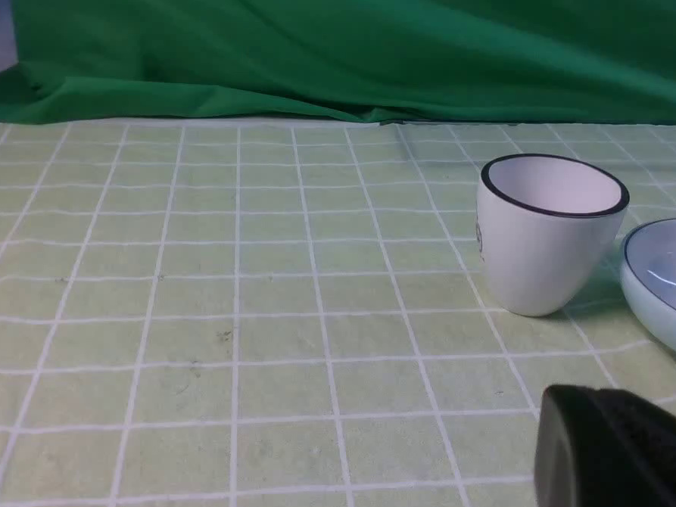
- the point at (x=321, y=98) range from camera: 63.0 centimeters.
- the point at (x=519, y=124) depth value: 64.2 centimeters.
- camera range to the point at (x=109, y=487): 27.8 centimeters.
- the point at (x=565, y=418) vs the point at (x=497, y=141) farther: The point at (x=497, y=141).
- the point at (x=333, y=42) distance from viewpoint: 60.5 centimeters.
